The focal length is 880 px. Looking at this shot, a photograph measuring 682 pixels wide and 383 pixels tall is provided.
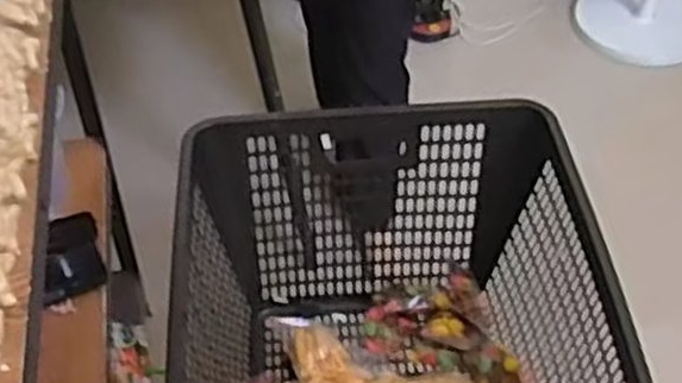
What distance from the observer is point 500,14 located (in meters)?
2.227

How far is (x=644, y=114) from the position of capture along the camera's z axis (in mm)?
2266

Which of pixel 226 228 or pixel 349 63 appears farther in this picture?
pixel 349 63

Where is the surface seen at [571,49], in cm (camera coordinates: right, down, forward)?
(55.8, -34.4, 224.1)

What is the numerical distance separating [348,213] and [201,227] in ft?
0.653

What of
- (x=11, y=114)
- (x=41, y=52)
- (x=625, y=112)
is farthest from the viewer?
(x=625, y=112)

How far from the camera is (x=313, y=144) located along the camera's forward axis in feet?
3.396

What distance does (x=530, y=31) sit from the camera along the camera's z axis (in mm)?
2238

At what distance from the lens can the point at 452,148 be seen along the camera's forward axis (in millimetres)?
1029

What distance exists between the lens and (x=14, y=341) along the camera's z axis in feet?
2.390

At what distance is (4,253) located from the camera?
2.513 feet

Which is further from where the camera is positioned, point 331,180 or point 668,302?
point 668,302

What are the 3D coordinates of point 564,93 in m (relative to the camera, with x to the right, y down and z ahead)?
(0.553, -0.241, 2.282)

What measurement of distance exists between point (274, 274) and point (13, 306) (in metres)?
0.451

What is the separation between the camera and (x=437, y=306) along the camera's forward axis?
3.720ft

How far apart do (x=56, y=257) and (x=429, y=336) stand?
595 millimetres

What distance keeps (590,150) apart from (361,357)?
137.8cm

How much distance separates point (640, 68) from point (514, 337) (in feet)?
4.373

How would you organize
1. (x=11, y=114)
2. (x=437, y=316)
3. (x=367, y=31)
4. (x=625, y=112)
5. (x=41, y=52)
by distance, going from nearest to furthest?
(x=11, y=114) < (x=41, y=52) < (x=437, y=316) < (x=367, y=31) < (x=625, y=112)

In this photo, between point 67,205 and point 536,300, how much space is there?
648 mm

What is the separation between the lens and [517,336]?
105.4 centimetres

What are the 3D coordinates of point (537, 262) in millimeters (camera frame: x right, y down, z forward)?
(224, 83, 1034)
